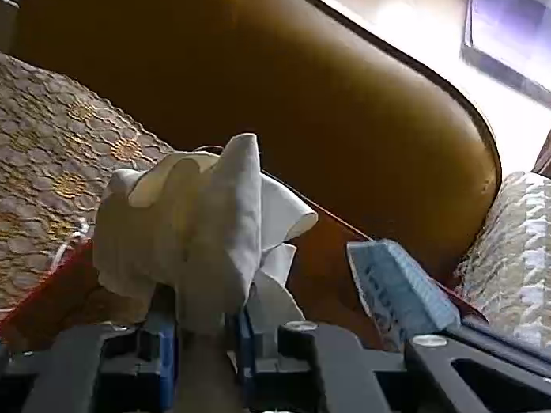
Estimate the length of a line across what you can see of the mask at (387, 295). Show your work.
True size ≈ 2.2 cm
Edge pixels: (365, 310), (425, 271)
Apparent size = √((425 - 365)² + (310 - 271)²) = 72 px
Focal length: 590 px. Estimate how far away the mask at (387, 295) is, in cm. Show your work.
Depth = focal length × true size / apparent size = 590 × 2.2 / 72 = 18.0 cm
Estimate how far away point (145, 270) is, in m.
0.127
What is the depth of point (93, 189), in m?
0.338
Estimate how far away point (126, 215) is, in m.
0.136
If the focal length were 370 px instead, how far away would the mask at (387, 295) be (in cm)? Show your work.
Depth = focal length × true size / apparent size = 370 × 2.2 / 72 = 11.3 cm
